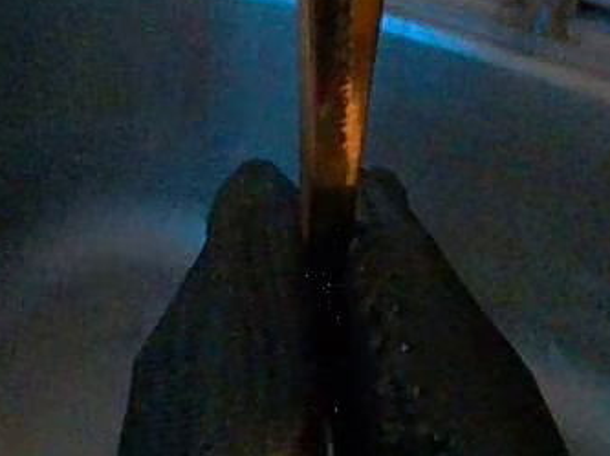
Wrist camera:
**How far does point <141, 136> lie from the point of view of this shot in inches? Digits only.**
15.7

**What depth would a depth sensor at the camera report for point <429, 295> in inches? Digits only.**
2.8

**Point <544, 173> and point <348, 101>: which of them is farther from the lens?**
point <544, 173>

**Roughly how far is point <48, 365> from point <141, 136> in the actual scene in inches? Digits only.**
5.1

**Point <222, 323> is it farther from camera than point <48, 365>?**
no

**Camera distance of point <162, 350> in inches? Digits only.**
2.6

